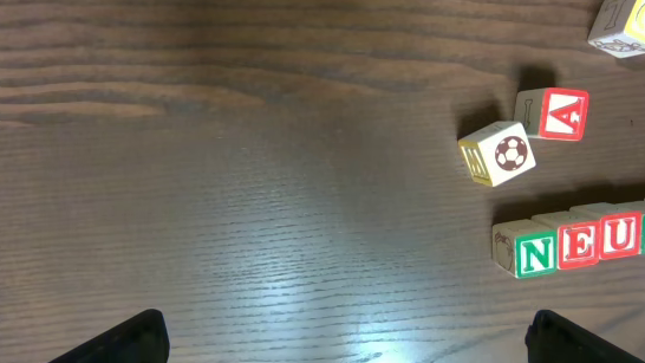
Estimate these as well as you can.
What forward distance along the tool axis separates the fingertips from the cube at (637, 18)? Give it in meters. ~0.181 meters.
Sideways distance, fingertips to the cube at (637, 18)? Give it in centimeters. Right: 17.6 centimeters.
